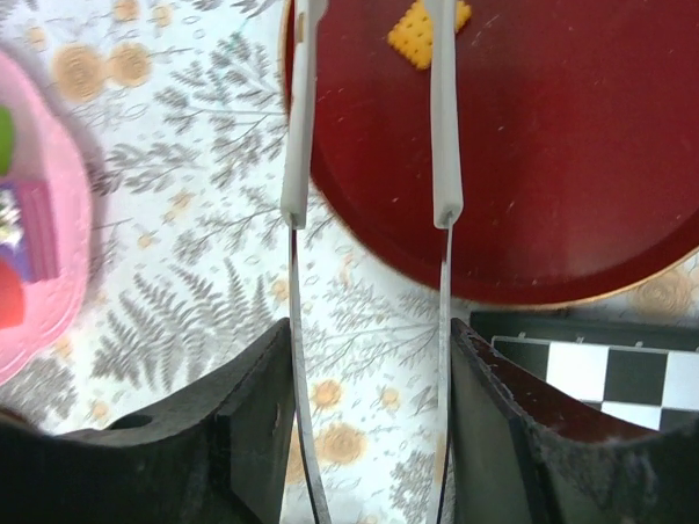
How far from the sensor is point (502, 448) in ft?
0.249

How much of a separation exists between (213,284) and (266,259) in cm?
4.4

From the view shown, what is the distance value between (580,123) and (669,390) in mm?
174

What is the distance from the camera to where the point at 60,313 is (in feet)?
1.229

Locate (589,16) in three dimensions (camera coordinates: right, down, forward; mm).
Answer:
(147, -150, 299)

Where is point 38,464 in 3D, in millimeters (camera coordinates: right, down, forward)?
(-24, 16, 40)

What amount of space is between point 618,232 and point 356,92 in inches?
7.51

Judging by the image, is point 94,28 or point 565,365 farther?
point 94,28

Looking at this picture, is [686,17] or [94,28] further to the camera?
[94,28]

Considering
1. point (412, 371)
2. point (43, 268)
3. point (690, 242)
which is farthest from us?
point (43, 268)

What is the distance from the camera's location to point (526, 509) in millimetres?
64

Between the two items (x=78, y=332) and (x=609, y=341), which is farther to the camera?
(x=78, y=332)

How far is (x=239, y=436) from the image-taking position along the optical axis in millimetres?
82

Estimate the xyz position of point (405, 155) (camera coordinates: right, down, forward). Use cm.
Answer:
(3.7, -6.9, 32.8)

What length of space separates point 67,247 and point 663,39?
0.423 metres

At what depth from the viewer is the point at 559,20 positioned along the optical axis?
302 millimetres

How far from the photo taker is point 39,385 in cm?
40.2

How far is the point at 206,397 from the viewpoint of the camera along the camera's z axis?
89 millimetres

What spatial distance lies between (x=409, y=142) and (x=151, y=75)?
0.188 metres

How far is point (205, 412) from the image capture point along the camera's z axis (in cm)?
8.2

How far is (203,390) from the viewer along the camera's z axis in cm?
9.3

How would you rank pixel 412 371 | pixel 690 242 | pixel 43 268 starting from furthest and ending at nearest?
pixel 43 268
pixel 412 371
pixel 690 242

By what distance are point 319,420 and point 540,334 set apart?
0.167m
